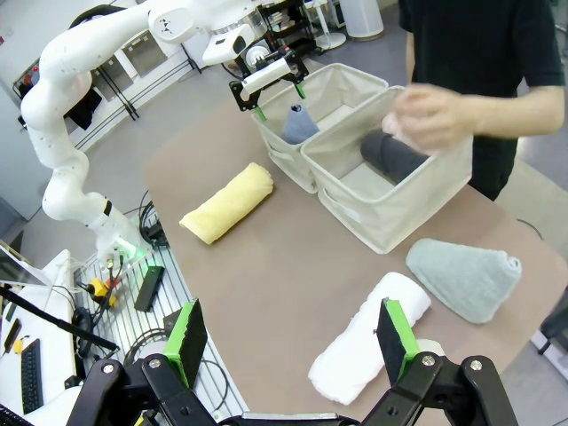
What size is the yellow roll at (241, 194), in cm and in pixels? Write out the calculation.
Physical span ≈ 21.7 cm
Opposite edges: (193, 233), (269, 173)
Span in pixels = √((269 − 193)² + (233 − 173)²) = 97 px
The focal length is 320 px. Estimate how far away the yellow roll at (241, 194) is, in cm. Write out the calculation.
Depth = focal length × physical span / span in pixels = 320 × 21.7 / 97 = 71.6 cm
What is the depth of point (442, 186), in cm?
54.4
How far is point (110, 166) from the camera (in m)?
3.204
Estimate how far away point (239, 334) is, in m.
0.580
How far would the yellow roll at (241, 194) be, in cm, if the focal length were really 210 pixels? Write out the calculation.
Depth = focal length × physical span / span in pixels = 210 × 21.7 / 97 = 47.0 cm
